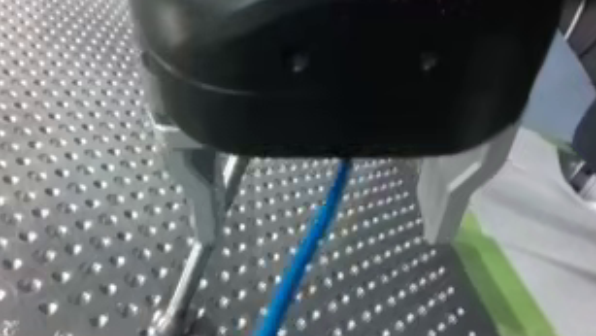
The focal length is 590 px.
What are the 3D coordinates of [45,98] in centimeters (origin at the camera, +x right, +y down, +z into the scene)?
(-16.0, -4.4, 37.5)

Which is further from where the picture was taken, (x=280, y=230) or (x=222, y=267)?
(x=280, y=230)

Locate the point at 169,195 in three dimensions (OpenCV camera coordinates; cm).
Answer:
(-7.3, 1.5, 33.4)

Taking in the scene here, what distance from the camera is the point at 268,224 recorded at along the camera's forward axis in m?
0.350

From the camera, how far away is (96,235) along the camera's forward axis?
278 millimetres

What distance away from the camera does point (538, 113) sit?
992 millimetres

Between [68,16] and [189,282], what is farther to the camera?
[68,16]

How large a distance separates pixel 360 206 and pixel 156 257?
18.2 centimetres

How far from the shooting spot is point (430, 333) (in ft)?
1.057

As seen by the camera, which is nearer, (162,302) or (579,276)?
(162,302)

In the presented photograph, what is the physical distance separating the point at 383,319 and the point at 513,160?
48.1cm

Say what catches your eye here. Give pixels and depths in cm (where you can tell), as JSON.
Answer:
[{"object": "blue cable", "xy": [288, 286]}, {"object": "thin upright post", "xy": [185, 294], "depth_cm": 23.8}]

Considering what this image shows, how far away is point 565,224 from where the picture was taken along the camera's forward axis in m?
0.606

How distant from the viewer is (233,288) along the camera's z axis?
0.286 metres

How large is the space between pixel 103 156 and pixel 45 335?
14.5 centimetres

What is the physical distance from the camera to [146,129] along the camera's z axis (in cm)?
39.5

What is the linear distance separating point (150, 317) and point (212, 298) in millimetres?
35

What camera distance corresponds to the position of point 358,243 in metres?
0.376
